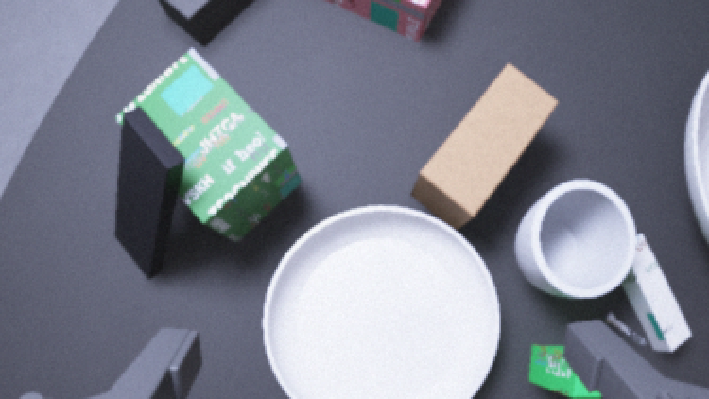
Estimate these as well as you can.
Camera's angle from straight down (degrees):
12°
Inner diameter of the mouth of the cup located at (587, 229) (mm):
58 mm
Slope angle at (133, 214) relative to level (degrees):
57°
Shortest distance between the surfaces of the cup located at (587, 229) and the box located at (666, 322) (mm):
13 mm
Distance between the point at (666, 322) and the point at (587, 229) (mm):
86 mm
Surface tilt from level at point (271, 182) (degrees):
90°
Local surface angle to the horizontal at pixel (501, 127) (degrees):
0°
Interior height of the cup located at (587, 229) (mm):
60 mm
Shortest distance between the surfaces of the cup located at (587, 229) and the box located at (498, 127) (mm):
26 mm
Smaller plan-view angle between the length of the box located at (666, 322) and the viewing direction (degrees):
26°
